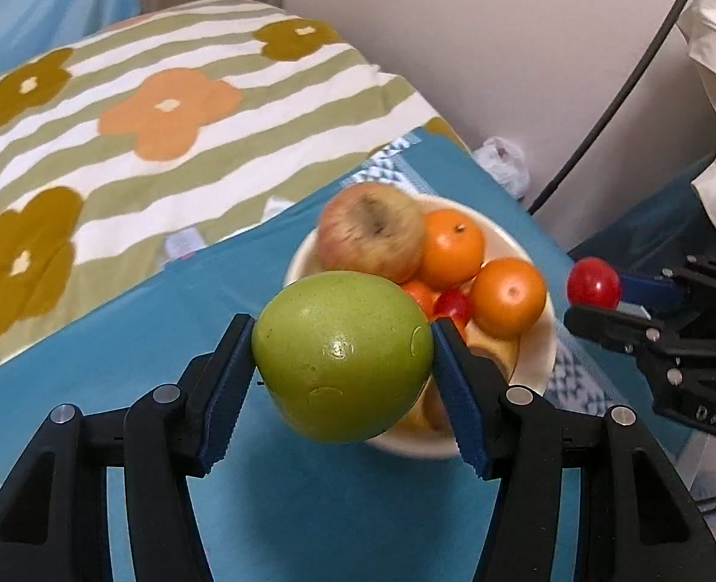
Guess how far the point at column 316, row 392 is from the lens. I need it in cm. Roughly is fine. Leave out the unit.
9

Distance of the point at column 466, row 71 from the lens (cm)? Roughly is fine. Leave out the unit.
76

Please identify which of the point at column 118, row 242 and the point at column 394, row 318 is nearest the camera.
point at column 394, row 318

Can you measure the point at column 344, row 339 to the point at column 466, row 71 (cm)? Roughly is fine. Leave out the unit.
89

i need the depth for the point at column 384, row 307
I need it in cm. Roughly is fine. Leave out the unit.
10

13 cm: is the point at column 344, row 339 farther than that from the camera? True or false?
false

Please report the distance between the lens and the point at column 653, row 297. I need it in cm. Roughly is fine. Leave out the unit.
15

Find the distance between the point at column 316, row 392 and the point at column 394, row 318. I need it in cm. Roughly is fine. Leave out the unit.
3

